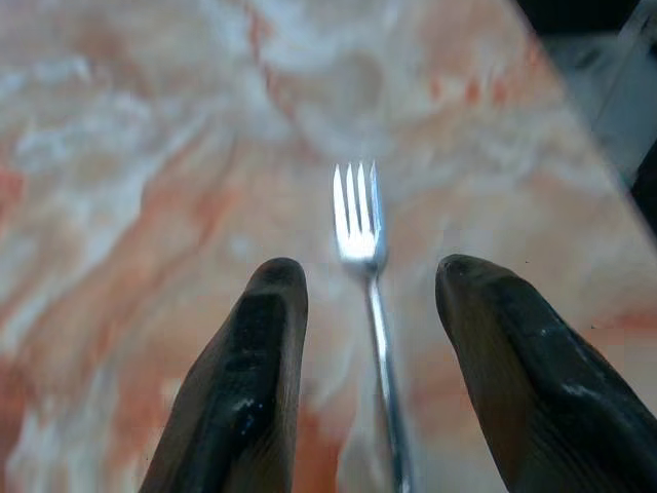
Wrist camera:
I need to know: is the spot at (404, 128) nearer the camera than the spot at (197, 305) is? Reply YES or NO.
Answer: NO
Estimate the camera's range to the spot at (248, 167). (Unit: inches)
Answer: 9.1
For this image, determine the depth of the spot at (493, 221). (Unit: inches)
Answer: 8.1
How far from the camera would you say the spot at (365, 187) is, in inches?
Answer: 8.6
